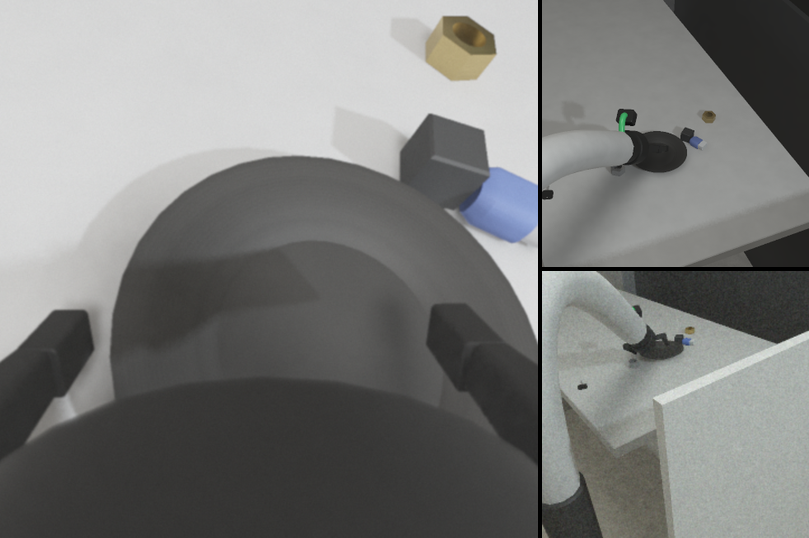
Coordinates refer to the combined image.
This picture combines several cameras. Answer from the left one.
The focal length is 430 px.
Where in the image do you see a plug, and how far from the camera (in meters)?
[517, 211], 0.183 meters

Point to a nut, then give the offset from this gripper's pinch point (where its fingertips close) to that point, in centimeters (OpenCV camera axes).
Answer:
(456, 53), offset (10.3, -13.3, 11.0)

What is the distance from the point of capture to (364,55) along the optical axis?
0.239 m

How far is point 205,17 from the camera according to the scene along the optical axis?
22.1 cm

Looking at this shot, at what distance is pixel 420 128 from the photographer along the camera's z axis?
0.191 m

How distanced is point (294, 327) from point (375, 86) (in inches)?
5.80

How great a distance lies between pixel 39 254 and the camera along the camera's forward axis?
0.143 meters

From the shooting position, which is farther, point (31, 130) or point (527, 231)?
point (527, 231)

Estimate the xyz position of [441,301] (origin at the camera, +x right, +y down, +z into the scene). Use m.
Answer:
(0.065, 0.012, 0.166)

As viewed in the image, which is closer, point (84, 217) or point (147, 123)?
point (84, 217)

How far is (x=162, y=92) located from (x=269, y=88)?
0.052m

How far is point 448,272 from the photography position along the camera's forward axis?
0.555 feet

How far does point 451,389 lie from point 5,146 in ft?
0.600

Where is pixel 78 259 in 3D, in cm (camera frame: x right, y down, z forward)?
(-6.4, -0.3, 14.6)

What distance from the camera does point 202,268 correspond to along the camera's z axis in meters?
0.144

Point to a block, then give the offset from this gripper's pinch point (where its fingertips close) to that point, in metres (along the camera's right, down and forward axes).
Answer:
[445,160], offset (0.073, -0.060, 0.048)

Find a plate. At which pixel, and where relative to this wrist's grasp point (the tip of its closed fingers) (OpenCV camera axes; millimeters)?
(305, 285), offset (16, -11, 32)

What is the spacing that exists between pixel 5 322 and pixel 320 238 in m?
0.112

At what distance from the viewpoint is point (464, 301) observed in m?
0.165

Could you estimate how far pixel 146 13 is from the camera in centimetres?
21.1
